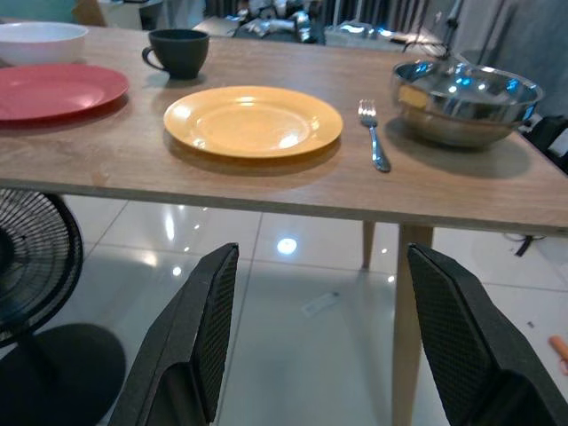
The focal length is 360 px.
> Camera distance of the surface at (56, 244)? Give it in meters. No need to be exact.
Somewhere near 0.63 m.
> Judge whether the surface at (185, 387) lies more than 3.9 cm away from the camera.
yes
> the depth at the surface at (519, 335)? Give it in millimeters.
69 mm from the camera.
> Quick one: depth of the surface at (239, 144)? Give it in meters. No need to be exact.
Roughly 0.39 m from the viewpoint.
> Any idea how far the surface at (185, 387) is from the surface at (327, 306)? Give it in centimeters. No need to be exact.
107 cm
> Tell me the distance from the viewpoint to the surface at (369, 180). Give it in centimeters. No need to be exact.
Somewhere near 35 cm.
